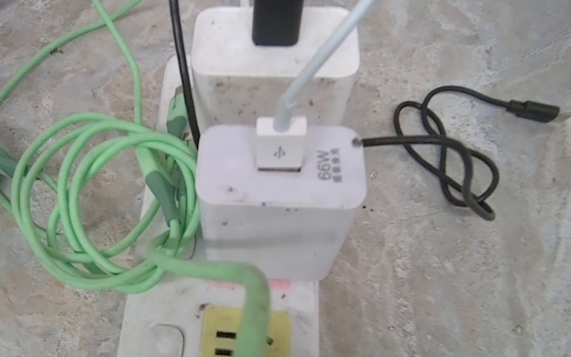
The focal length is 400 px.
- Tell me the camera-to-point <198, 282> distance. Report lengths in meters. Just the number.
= 0.186
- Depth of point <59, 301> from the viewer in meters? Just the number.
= 0.174
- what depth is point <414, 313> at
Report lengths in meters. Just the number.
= 0.193
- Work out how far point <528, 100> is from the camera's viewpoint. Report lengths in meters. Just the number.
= 0.263
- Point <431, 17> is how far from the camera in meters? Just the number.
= 0.304
